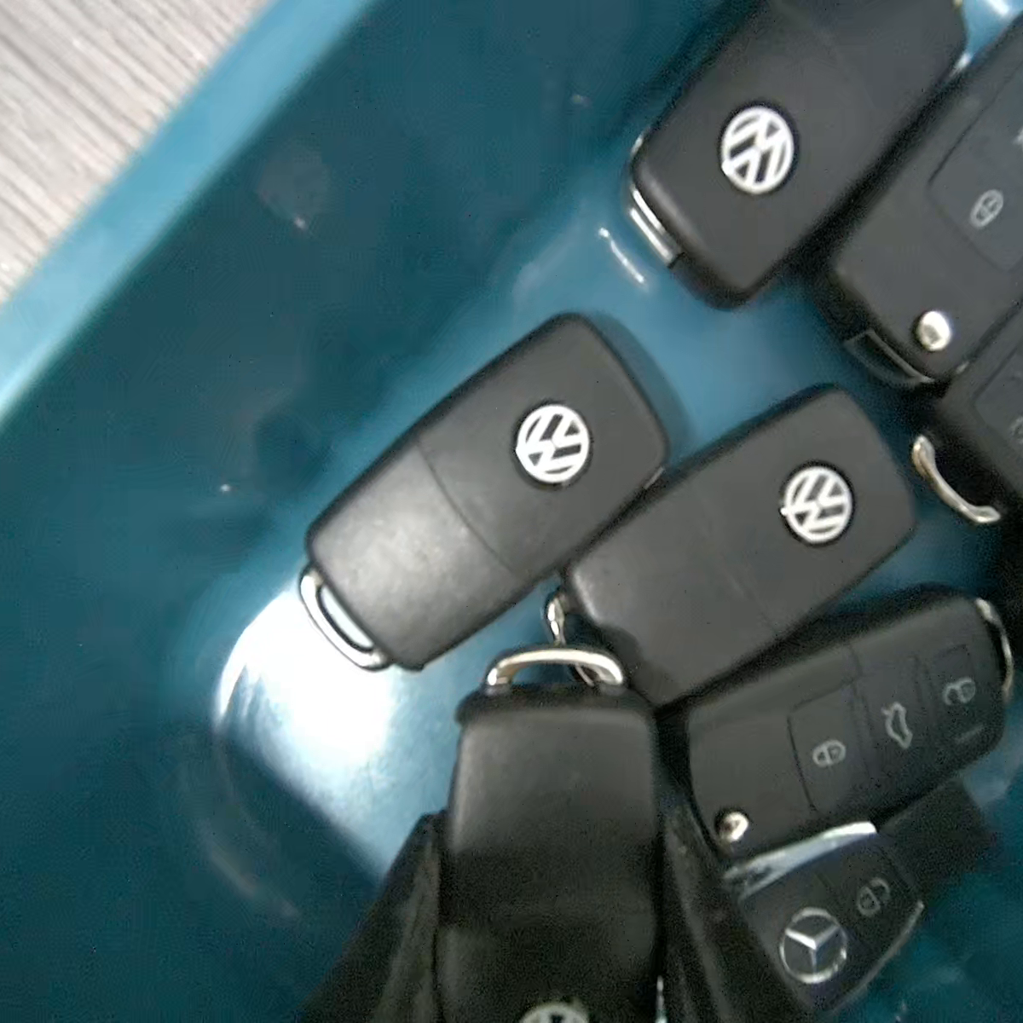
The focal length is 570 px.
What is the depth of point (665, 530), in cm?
9.2
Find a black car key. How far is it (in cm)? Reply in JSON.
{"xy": [812, 87], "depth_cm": 9.0}
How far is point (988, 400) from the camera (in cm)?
9.6
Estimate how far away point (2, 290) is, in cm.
10.6
